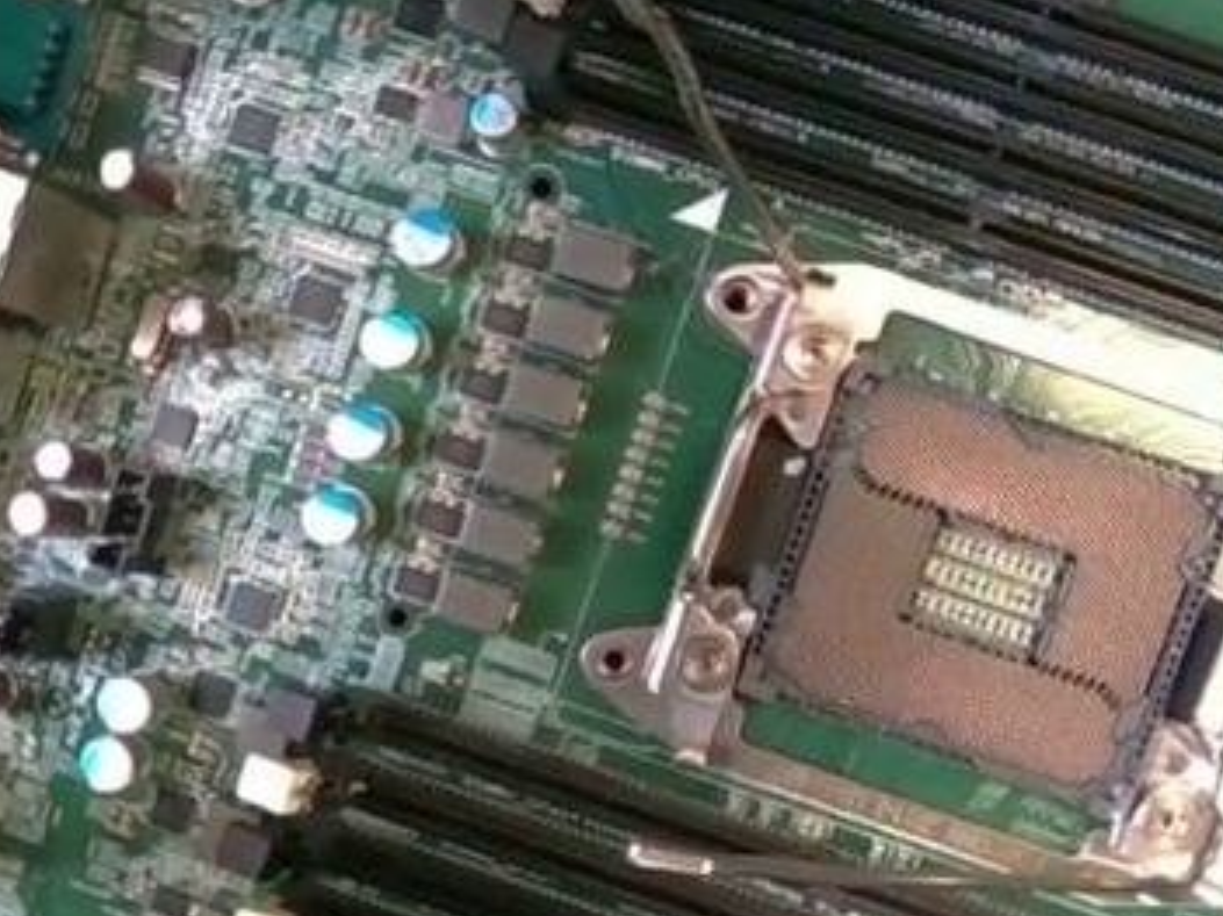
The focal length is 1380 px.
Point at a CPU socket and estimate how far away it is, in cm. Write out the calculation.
Position in the image: (1095, 611)
Opposite edges: (913, 838), (1089, 328)
Size in the image = sqrt((1089 - 913)^2 + (838 - 328)^2) = 540 px
True size: about 7.9 cm
Distance from the camera = focal length * true size / size in the image = 1380 * 7.9 / 540 = 20.2 cm
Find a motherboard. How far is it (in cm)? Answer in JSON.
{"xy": [482, 569], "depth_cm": 20.3}
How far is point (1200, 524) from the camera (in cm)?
19.6
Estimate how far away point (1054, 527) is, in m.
0.198
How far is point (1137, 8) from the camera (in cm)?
19.3
